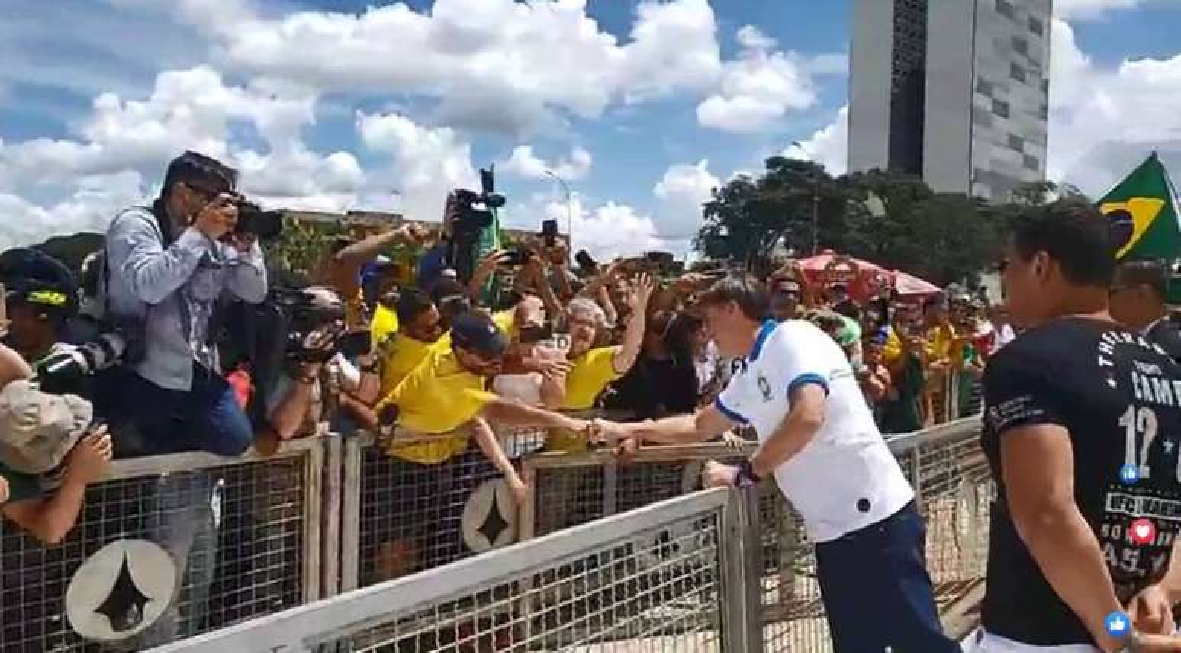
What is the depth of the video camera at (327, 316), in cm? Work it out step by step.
Opposite edges: (274, 292), (368, 351)
Actual span ≈ 42.5 cm
Span in the image = √((368 - 274)² + (351 - 292)²) = 111 px
Focal length ≈ 1210 px
Distance = focal length × actual span / span in the image = 1210 × 42.5 / 111 = 463.3 cm
